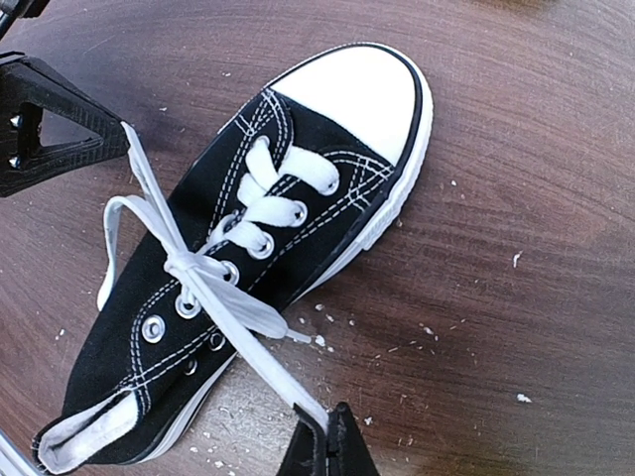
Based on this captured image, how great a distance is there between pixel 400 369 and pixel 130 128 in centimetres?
18.0

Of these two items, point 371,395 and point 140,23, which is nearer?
point 371,395

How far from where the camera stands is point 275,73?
7.34 inches

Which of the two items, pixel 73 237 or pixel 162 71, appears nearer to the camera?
pixel 73 237

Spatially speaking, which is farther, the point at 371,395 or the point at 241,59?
the point at 241,59

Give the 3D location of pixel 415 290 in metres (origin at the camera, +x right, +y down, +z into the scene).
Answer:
(0.042, 0.025, 0.149)

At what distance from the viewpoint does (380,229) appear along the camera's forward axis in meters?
0.137

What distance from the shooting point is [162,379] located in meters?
0.109

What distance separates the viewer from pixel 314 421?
3.06 inches

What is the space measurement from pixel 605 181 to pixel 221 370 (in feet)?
0.748

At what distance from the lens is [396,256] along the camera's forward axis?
0.153 m

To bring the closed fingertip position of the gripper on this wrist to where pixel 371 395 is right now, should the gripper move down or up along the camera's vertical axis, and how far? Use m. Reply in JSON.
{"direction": "down", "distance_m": 0.018}

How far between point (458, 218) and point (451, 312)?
0.045m

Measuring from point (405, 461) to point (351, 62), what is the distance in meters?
0.184

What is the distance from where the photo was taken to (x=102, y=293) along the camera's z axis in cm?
16.3

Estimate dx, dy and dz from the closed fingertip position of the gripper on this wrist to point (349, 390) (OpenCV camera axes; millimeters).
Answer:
(11, 16, 50)

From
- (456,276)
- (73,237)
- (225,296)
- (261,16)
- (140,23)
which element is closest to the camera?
(225,296)

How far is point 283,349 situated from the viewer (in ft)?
0.493

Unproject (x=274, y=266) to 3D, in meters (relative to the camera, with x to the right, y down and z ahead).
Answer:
(-0.017, 0.011, 0.119)

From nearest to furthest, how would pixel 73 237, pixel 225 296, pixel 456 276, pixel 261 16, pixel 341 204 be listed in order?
pixel 225 296, pixel 341 204, pixel 456 276, pixel 73 237, pixel 261 16

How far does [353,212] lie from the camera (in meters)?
0.125

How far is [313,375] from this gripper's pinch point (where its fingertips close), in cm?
5.5

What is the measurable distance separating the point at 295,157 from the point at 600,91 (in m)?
0.213

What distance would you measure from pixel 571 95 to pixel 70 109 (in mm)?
282

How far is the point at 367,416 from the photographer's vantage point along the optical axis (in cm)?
13.8

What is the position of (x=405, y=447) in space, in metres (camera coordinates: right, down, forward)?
(0.039, 0.099, 0.132)

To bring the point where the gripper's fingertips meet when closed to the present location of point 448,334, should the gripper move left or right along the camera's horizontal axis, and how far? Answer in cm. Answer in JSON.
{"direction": "right", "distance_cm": 5.6}
